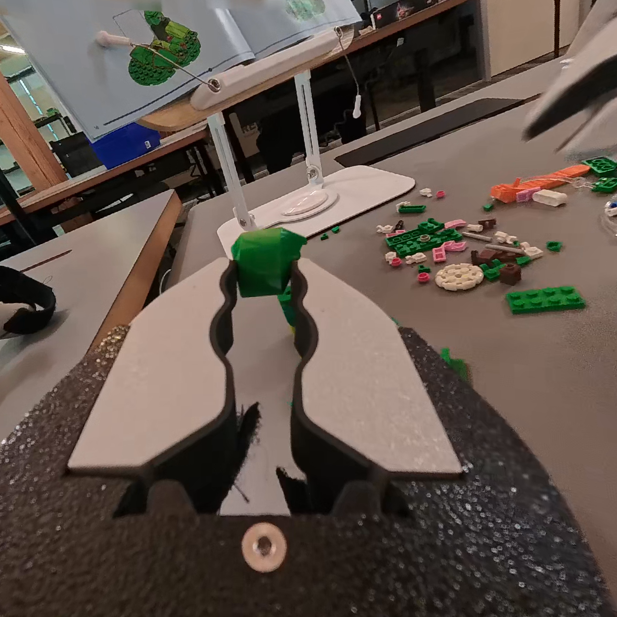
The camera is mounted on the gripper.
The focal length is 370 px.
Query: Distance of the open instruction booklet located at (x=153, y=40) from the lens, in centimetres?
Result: 27.9 centimetres.
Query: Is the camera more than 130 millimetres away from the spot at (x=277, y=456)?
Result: Yes.
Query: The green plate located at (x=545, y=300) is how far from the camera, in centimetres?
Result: 22.4 centimetres.
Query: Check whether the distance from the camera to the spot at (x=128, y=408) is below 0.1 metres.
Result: Yes.
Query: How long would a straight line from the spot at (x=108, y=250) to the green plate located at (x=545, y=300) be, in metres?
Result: 0.440 metres.
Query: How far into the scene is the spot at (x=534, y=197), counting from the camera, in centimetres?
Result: 31.7 centimetres.
